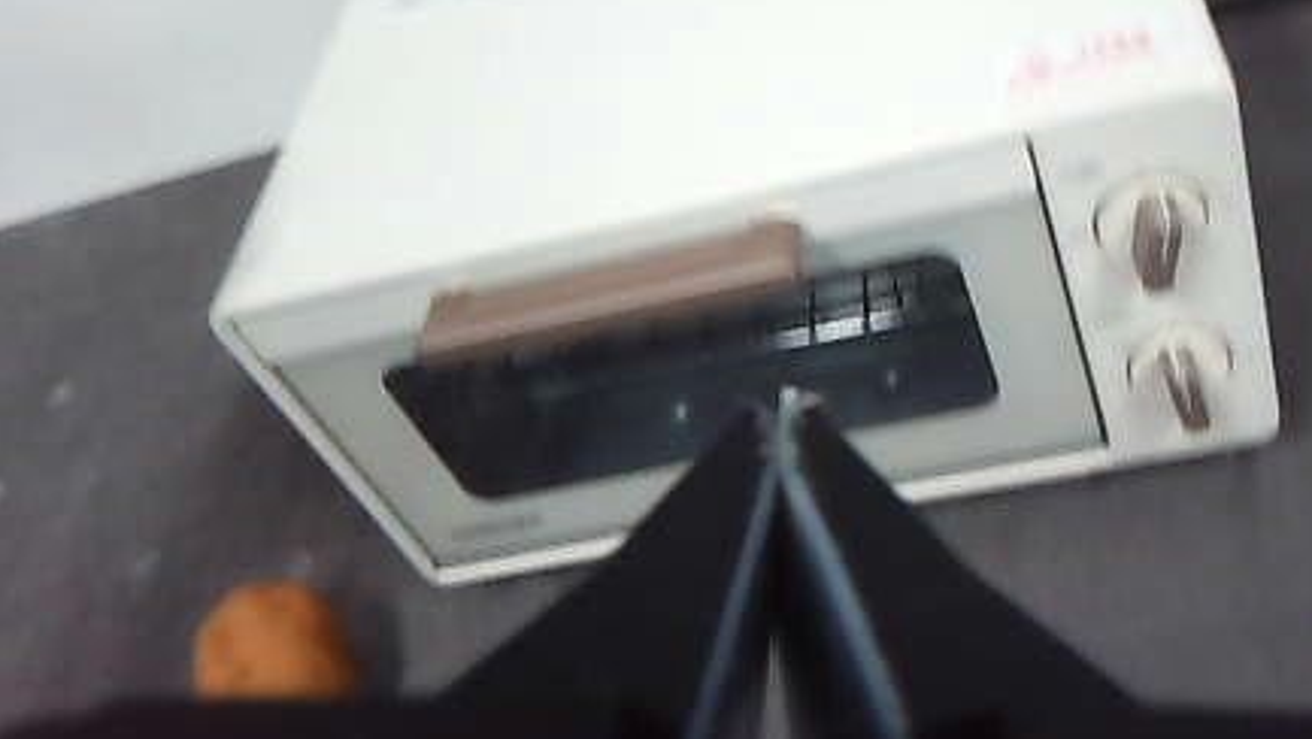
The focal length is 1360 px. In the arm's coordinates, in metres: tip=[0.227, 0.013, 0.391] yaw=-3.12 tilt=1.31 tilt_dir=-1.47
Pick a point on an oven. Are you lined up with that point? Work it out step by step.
Oven: at (737, 204)
Where the gripper would land, going straight down: below the image
Gap right in the image ≈ -0.061 m
Gap up in the image ≈ 0.258 m
Image right, in the arm's axes = (cos(yaw), sin(yaw)) = (cos(-3.12), sin(-3.12)) = (-1.000, -0.022)
Image up, in the arm's axes = (-sin(yaw), cos(yaw)) = (0.022, -1.000)
Move = gap right × image right + gap up × image up = -0.061 × (-1.000, -0.022) + 0.258 × (0.022, -1.000) = (0.067, -0.257) m
New position = tip + move = (0.227, 0.013) + (0.067, -0.257) = (0.294, -0.244) m
Distance to move = √(0.067² + (-0.257)²) = 0.266 m
Lined up (within 0.02 m)? 0.266 ≥ 0.02, so no
